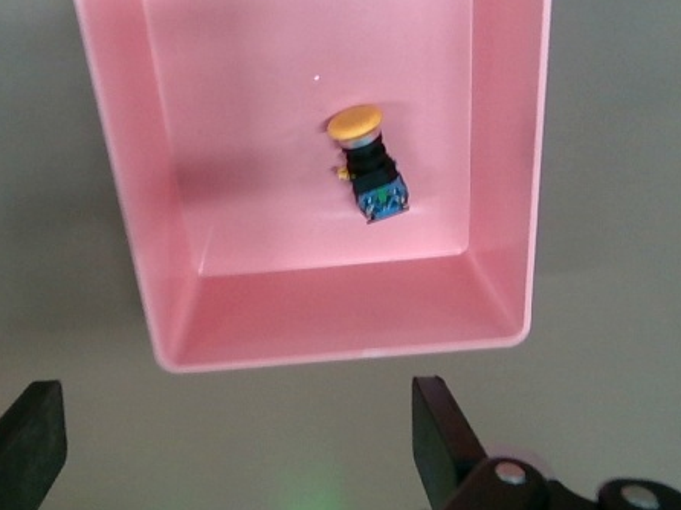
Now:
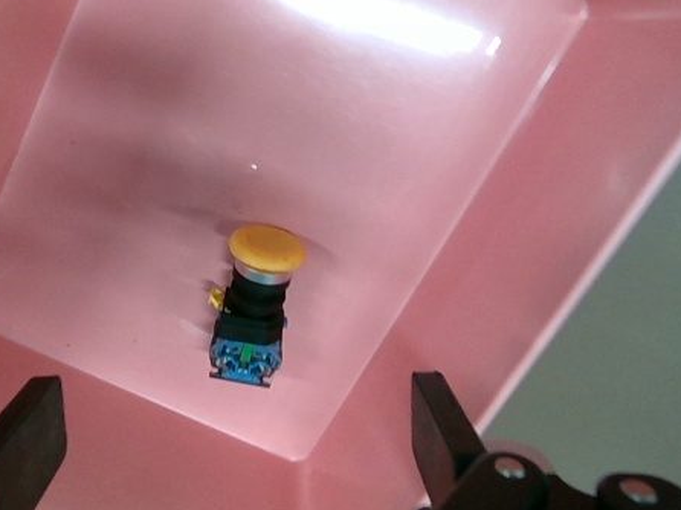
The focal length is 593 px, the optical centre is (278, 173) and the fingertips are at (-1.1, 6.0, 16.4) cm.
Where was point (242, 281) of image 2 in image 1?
[351, 152]
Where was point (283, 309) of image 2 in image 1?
[388, 154]
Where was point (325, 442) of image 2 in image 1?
[474, 228]
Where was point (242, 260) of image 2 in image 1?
[342, 138]
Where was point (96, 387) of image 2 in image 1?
[304, 274]
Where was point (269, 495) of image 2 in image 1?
[456, 282]
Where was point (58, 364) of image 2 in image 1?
[273, 272]
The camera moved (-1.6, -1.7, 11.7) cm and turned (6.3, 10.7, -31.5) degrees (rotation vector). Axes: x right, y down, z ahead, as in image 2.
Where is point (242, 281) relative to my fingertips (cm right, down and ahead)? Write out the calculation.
Match in image 1: (351, 152)
Lens distortion: small
Without the rotation = (351, 152) rotated by (-6.3, -10.7, 31.5) degrees = (228, 226)
Shift in y = 226 − 281 = -55 px
Pixels from centre = 226 − 173 = 53 px
Depth = (focal length × move down − pixels from centre × move ahead) / shift = (593 × (-1.7) − 53 × 11.7) / (-55) = (-1008.1 − 620.1) / (-55) = -1628.2 / (-55) = 29.6 cm
Right of the camera = (x − centre x) × depth / focal length = (242 − 278) × 29.6 / 593 = -1.8 cm
Down from the camera = (y − centre y) × depth / focal length = (281 − 173) × 29.6 / 593 = 5.4 cm
Offset = (right, down, depth) − fingertips = (-1.8, 5.4, 29.6) − (-1.1, 6.0, 16.4) = (-0.7, -0.6, 13.2) cm
Would the fingertips close on that exact spot? no
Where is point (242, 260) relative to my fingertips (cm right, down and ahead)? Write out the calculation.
Match in image 1: (342, 138)
Lens distortion: small
Without the rotation = (342, 138) rotated by (-6.3, -10.7, 31.5) degrees = (228, 209)
Shift in y = 209 − 260 = -51 px
Pixels from centre = 209 − 173 = 36 px
Depth = (focal length × move down − pixels from centre × move ahead) / shift = (593 × (-1.7) − 36 × 11.7) / (-51) = (-1008.1 − 421.2) / (-51) = -1429.3 / (-51) = 28.0 cm
Right of the camera = (x − centre x) × depth / focal length = (242 − 278) × 28.0 / 593 = -1.7 cm
Down from the camera = (y − centre y) × depth / focal length = (260 − 173) × 28.0 / 593 = 4.1 cm
Offset = (right, down, depth) − fingertips = (-1.7, 4.1, 28.0) − (-1.1, 6.0, 16.4) = (-0.6, -1.9, 11.6) cm
Would the fingertips close on that exact spot? no
